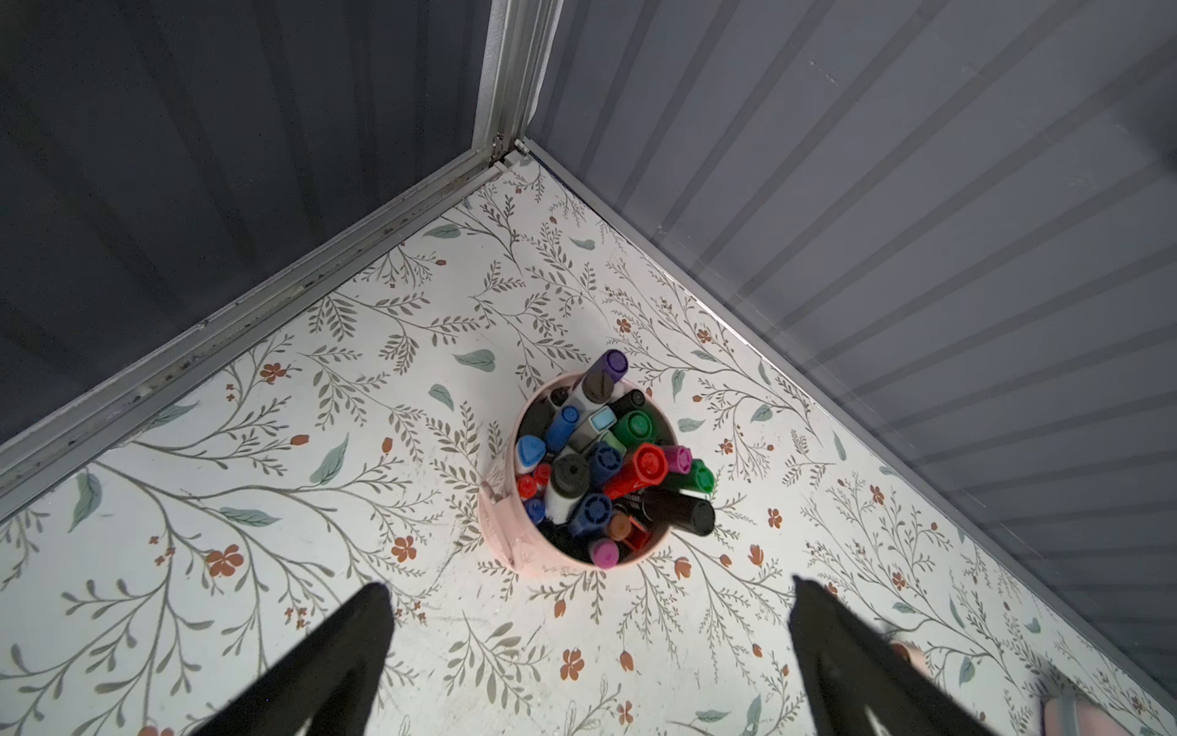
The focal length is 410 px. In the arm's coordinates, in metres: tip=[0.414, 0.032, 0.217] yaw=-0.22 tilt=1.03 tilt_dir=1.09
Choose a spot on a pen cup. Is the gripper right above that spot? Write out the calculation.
Pen cup: pixel (537, 550)
Where the gripper would land: (463, 608)
Offset right in the image ≈ 0.017 m
Offset up in the image ≈ 0.021 m
Image right, in the arm's axes = (cos(yaw), sin(yaw)) = (cos(-0.22), sin(-0.22)) = (0.976, -0.218)
Image up, in the arm's axes = (-sin(yaw), cos(yaw)) = (0.218, 0.976)
Move = offset right × image right + offset up × image up = 0.017 × (0.976, -0.218) + 0.021 × (0.218, 0.976) = (0.021, 0.017) m
New position = tip + move = (0.414, 0.032) + (0.021, 0.017) = (0.435, 0.049) m
Length of the move = √(0.021² + 0.017²) = 0.027 m
Lined up (within 0.02 m)? 0.027 ≥ 0.02, so no
